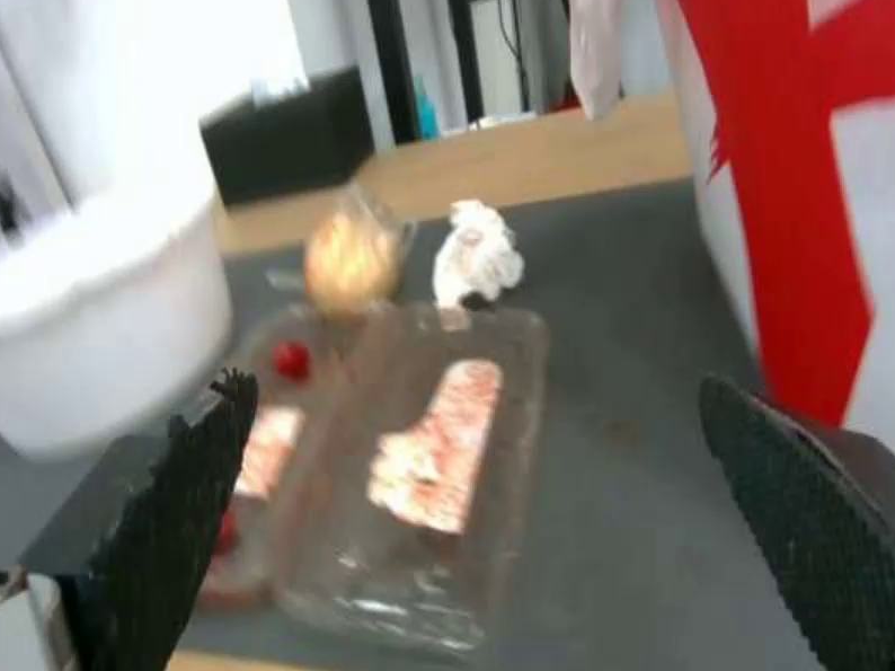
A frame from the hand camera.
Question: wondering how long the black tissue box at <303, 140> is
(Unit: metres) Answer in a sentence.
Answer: Along its longest axis, the black tissue box at <303, 140> measures 0.235 m.

